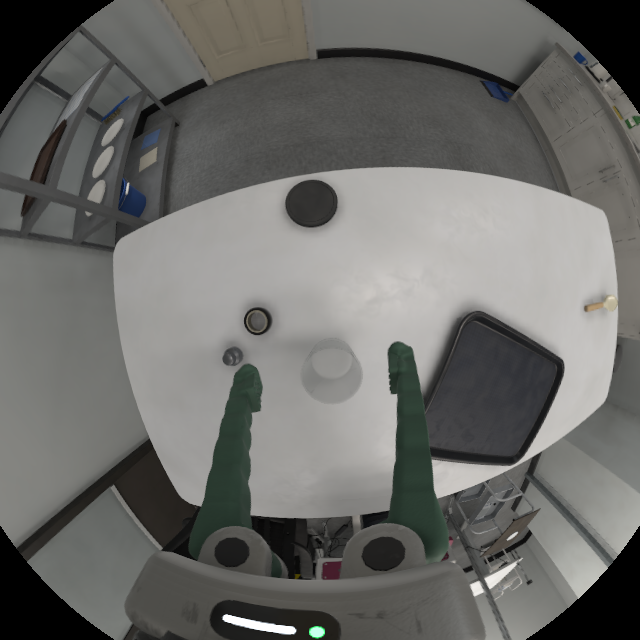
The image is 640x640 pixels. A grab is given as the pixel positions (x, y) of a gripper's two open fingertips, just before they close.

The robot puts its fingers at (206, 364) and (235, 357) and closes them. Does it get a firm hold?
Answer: No

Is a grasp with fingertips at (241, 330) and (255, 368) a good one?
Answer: No

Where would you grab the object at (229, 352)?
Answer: [[224, 336], [244, 374]]

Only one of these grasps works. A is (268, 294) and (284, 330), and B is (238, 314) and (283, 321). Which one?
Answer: B

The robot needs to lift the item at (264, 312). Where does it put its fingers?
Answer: [[254, 301], [265, 339]]

